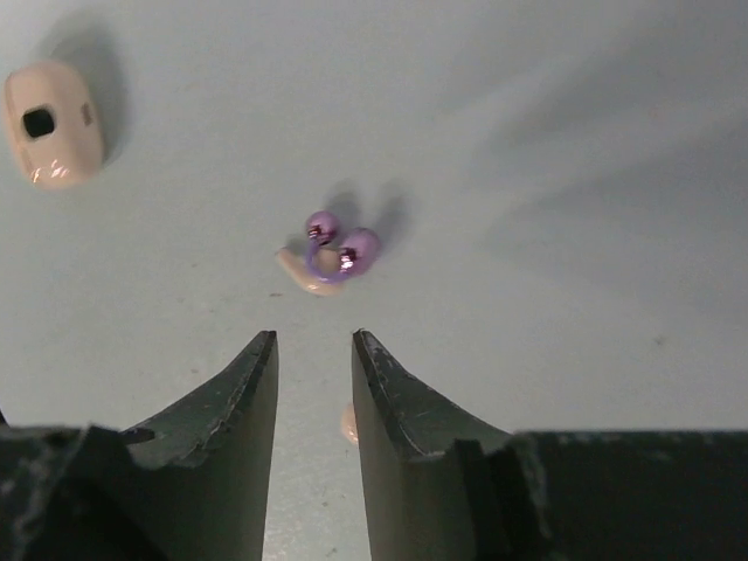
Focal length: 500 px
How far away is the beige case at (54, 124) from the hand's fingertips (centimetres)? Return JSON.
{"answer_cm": 15.3}
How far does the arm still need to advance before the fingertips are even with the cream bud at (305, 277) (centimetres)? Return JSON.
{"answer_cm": 4.9}
